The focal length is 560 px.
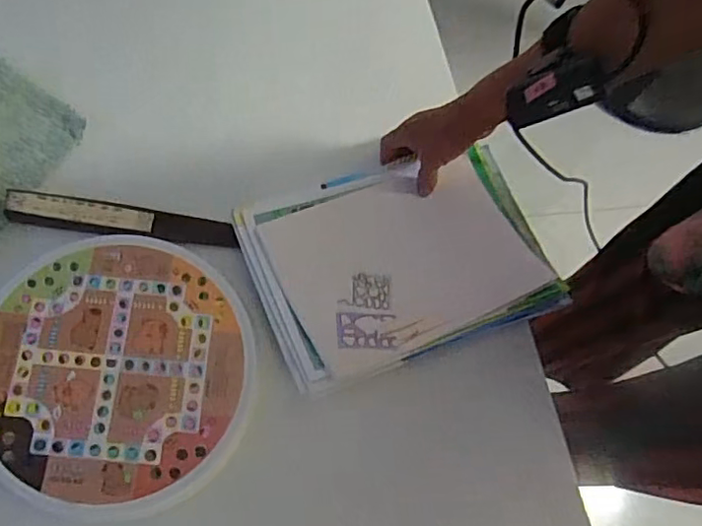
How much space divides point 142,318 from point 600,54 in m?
0.446

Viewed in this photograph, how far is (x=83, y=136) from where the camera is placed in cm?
62.2

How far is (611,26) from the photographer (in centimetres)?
44.8

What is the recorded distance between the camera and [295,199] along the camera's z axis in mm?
622

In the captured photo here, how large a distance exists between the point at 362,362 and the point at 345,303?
64 mm

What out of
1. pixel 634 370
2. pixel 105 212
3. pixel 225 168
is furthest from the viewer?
pixel 634 370

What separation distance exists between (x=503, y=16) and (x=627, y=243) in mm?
1279

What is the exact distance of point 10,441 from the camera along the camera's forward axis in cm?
46.2

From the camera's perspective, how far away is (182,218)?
0.598 metres

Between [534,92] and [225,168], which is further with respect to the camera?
[225,168]

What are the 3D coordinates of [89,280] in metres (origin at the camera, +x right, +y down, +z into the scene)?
(-0.268, 0.018, 0.542)

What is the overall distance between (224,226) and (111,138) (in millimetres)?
179

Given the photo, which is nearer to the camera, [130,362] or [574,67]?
[574,67]

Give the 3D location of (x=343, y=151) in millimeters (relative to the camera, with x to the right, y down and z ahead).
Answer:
(-13, -131, 685)

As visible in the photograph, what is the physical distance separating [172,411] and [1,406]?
159 mm

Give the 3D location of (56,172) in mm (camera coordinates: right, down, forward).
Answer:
(-337, -103, 607)

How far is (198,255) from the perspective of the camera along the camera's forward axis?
0.582 meters

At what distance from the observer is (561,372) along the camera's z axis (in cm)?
108.2

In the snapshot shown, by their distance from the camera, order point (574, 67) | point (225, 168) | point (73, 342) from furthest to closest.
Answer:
1. point (225, 168)
2. point (73, 342)
3. point (574, 67)

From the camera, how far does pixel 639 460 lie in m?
0.618

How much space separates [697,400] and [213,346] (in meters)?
0.493

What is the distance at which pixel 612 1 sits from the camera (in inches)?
17.63

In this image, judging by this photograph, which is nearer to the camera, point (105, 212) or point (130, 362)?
point (130, 362)
